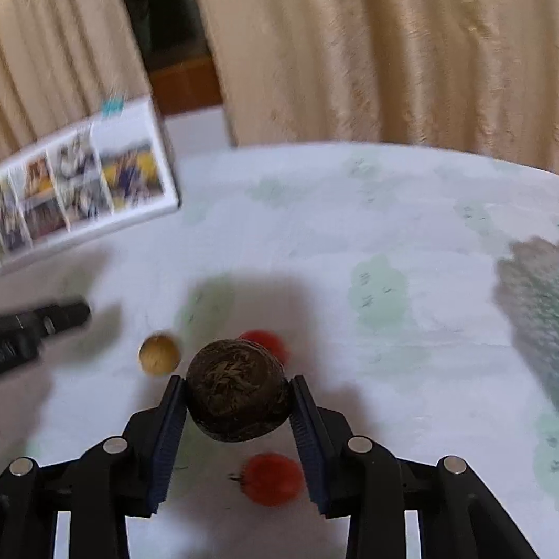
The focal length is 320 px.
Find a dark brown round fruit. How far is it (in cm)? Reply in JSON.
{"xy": [235, 390], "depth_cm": 10.9}
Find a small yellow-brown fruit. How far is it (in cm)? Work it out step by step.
Position in the image: (160, 354)
Edges: (139, 363), (179, 346)
Apparent size = √((179 − 139)² + (363 − 346)²) = 43 px
Physical size ≈ 2.7 cm
Depth = focal length × physical size / apparent size = 320 × 2.7 / 43 = 20.1 cm
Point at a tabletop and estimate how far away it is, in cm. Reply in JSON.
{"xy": [421, 370], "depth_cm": 15.9}
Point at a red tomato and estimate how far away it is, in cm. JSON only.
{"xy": [270, 478], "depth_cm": 12.0}
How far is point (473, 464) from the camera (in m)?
0.112
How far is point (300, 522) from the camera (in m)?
0.120
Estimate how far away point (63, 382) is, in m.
0.212
